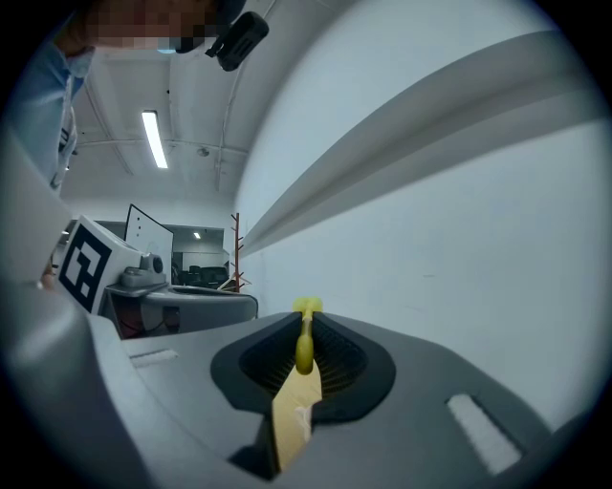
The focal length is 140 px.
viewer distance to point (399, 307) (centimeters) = 36
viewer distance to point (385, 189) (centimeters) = 41
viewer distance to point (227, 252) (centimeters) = 318
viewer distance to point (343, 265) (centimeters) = 55
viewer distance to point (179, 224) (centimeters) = 276
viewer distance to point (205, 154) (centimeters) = 177
